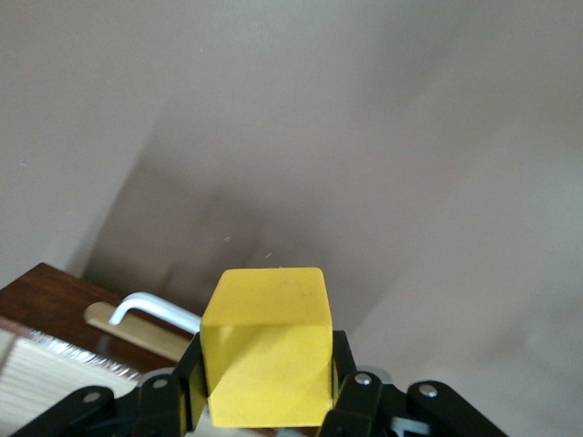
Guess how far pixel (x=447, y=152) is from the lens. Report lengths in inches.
16.3

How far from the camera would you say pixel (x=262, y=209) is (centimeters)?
42.7

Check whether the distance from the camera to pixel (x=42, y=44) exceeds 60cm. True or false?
false

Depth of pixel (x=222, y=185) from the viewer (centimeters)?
41.4

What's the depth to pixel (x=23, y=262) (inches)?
16.9

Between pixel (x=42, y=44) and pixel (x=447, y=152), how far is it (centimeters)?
45.0

